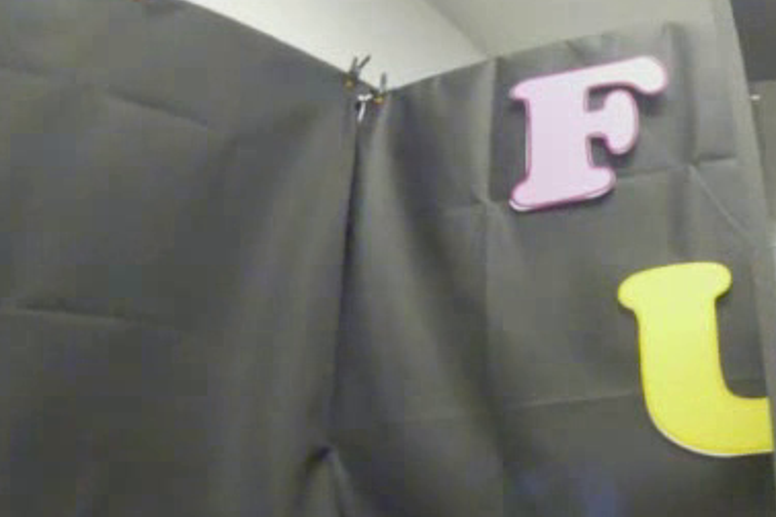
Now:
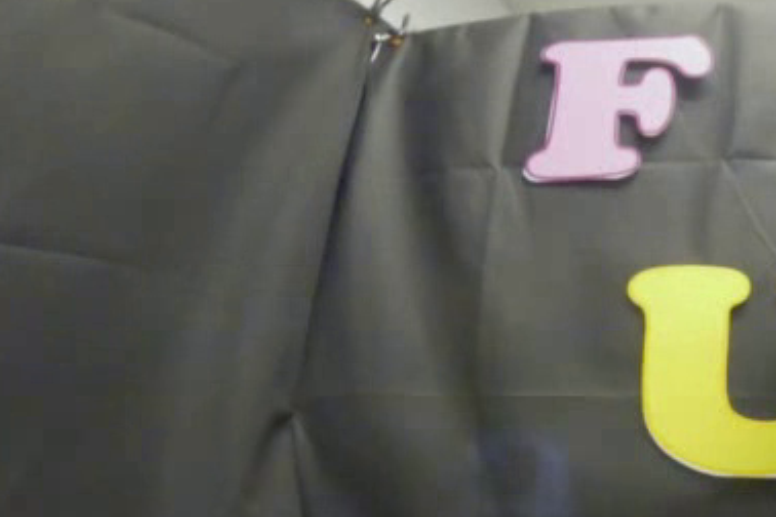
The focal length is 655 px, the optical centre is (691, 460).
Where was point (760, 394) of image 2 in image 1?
[752, 374]
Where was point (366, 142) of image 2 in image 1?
[365, 194]
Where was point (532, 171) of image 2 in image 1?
[518, 201]
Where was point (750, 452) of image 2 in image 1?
[750, 429]
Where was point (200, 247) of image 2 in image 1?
[223, 302]
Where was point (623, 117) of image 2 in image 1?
[592, 140]
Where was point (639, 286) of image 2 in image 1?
[629, 290]
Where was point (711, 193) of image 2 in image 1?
[683, 197]
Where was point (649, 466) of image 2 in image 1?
[660, 456]
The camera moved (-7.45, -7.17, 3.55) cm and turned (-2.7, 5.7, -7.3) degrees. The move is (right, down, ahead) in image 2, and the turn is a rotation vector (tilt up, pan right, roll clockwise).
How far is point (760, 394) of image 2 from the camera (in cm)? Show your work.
In image 1: (752, 374)
Lens distortion: too large to triangulate
Depth ~ 86.0 cm
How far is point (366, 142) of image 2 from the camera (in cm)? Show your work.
In image 1: (365, 194)
Lens distortion: too large to triangulate
Depth ~ 88.3 cm
